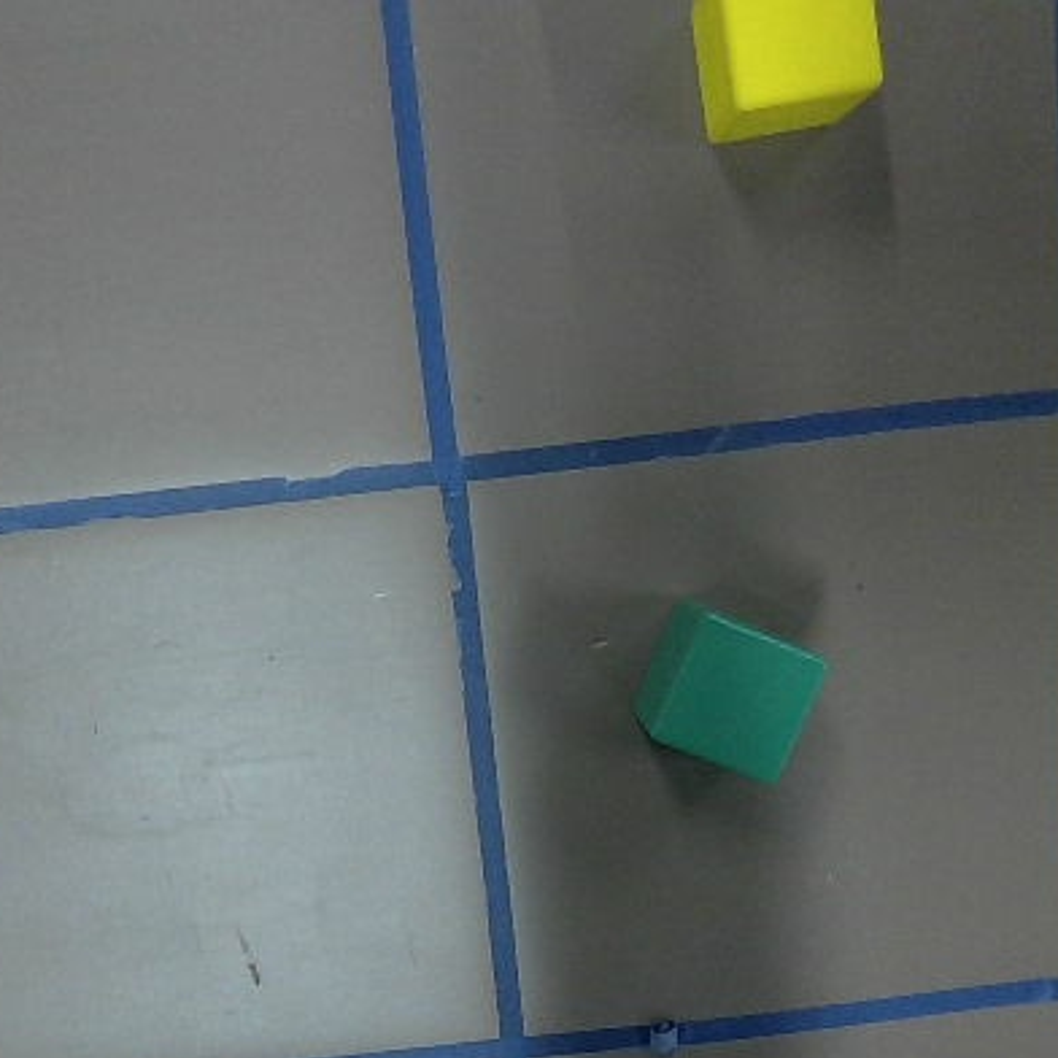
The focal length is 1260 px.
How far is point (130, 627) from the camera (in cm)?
48.9
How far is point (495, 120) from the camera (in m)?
0.454
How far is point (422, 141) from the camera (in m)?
0.456
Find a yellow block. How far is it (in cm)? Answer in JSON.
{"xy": [786, 66], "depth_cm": 40.5}
